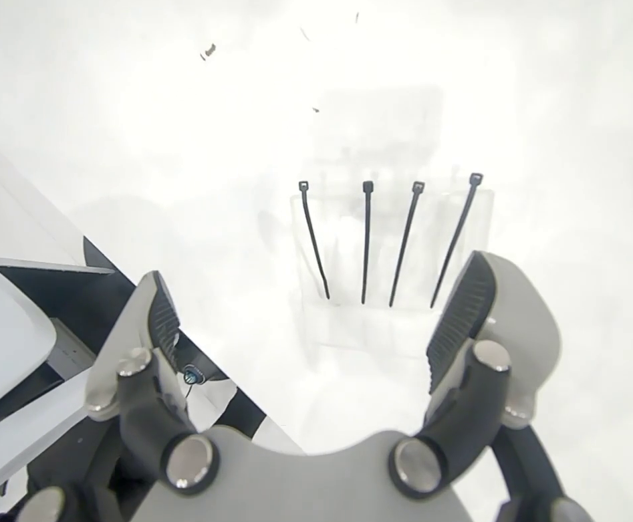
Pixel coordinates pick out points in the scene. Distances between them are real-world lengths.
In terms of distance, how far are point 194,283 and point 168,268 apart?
28mm

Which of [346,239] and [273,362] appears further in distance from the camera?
[273,362]

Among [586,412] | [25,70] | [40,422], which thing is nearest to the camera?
[586,412]

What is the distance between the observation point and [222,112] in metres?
0.187

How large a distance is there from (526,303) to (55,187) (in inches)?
13.83

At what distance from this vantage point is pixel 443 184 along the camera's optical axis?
167 millimetres

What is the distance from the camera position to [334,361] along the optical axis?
237 millimetres

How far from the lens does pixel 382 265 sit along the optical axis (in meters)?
0.195

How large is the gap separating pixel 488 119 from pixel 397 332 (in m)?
0.138

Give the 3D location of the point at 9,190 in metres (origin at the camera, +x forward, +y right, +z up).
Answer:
(1.342, -1.447, 0.336)

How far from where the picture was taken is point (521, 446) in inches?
3.05

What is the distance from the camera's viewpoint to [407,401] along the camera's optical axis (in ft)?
0.755

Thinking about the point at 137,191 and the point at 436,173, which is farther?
the point at 137,191

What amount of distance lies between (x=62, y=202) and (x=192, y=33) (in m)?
0.200

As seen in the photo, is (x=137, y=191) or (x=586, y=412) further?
(x=137, y=191)

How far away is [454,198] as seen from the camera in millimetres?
168

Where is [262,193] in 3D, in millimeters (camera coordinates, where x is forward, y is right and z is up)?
(201, -37, 46)

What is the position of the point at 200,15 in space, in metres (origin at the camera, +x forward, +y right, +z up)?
(0.168, -0.069, 0.145)

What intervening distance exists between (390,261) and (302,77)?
0.121 m

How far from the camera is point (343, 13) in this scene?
149 mm

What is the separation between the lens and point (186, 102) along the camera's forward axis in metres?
0.191

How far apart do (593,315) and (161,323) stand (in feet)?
0.715

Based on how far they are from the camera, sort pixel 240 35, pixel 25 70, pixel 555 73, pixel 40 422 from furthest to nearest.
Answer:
pixel 40 422 > pixel 25 70 > pixel 240 35 > pixel 555 73
